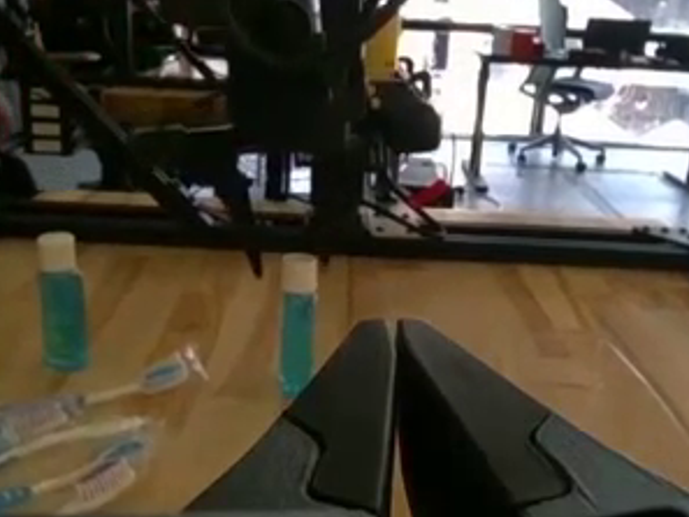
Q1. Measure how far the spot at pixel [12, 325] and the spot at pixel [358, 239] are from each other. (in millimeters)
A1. Approximately 325 mm.

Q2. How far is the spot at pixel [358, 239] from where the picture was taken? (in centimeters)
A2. Around 74.1 cm.

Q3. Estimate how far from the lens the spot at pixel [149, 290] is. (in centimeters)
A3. The camera is 63.7 cm from the spot at pixel [149, 290].

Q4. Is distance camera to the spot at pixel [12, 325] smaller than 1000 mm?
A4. Yes.

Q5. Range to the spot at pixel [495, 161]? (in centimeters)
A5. Estimated at 437.0 cm.

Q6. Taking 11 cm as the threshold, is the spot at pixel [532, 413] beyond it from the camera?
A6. No.

